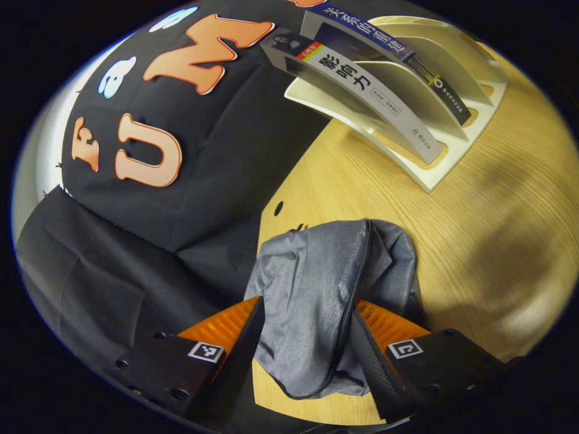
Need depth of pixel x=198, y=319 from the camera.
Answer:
About 67.9 centimetres.
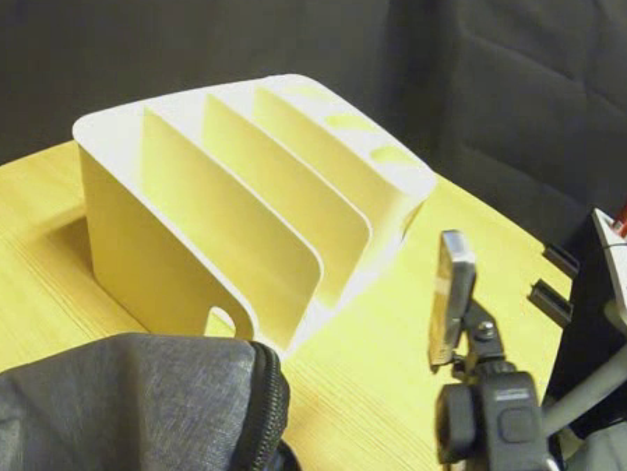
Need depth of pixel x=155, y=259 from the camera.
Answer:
About 34.7 centimetres.
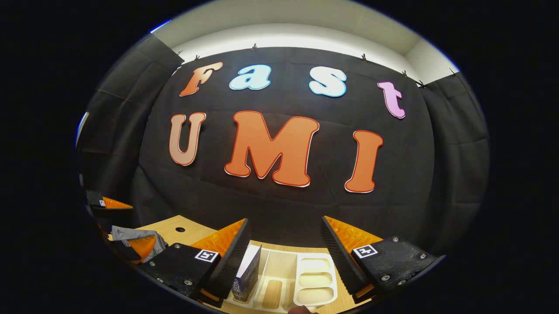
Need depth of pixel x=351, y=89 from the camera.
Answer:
About 51.6 centimetres.
